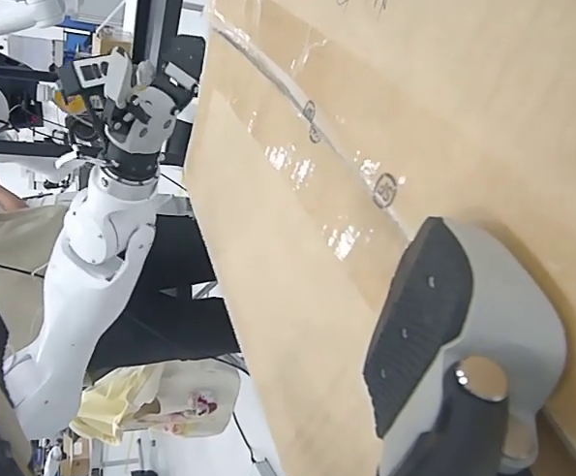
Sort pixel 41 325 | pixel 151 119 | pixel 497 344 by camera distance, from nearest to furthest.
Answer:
1. pixel 497 344
2. pixel 151 119
3. pixel 41 325

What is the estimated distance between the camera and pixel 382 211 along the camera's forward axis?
0.530ft

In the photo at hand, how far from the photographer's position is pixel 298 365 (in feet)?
0.683

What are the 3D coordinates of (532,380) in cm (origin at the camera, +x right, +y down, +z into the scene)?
(4.2, 2.5, 8.8)

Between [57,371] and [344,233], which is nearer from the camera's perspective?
[344,233]

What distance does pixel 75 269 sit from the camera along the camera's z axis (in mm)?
554

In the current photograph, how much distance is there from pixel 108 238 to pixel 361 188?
1.422ft

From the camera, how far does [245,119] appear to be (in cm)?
25.2

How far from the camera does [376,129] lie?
15.9cm

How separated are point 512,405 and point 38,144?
80.5 cm

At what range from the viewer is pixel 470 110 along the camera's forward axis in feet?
0.414

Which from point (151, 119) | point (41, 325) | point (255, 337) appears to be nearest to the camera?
point (255, 337)

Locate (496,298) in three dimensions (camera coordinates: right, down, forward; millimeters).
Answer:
(37, 11, 90)

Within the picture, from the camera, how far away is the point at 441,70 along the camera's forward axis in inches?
5.33

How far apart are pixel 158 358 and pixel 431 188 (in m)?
0.895

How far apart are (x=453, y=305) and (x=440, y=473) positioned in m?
0.030

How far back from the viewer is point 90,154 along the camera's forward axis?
47.7 centimetres

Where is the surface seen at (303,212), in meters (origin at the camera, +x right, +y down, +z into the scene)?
(0.006, -0.009, 0.205)

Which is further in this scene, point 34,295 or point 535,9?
point 34,295

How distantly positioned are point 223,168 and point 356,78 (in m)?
0.130

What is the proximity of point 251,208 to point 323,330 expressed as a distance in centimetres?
8.1

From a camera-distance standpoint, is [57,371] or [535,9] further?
[57,371]

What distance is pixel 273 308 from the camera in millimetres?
227
